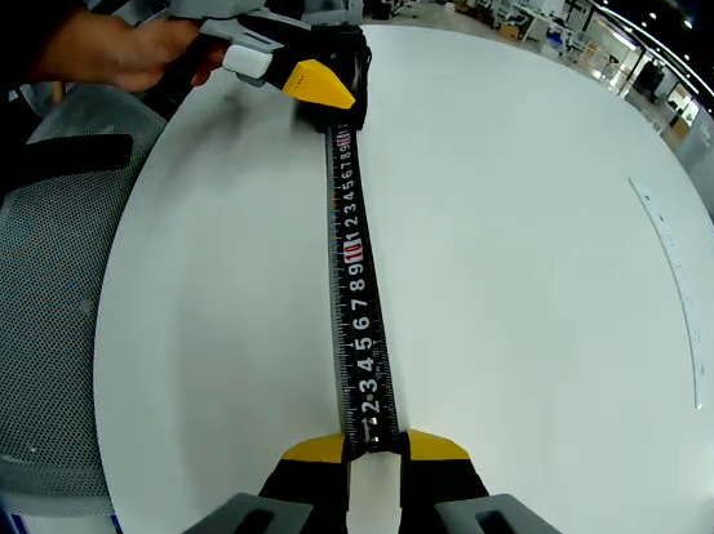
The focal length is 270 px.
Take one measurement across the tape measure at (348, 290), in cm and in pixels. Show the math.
Actual span ≈ 2.2 cm
Edges: (332, 293), (376, 287)
Span in pixels = sqrt((376 - 332)^2 + (293 - 287)^2) = 44 px
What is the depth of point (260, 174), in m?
0.174
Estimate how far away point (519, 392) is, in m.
0.131
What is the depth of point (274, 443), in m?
0.121
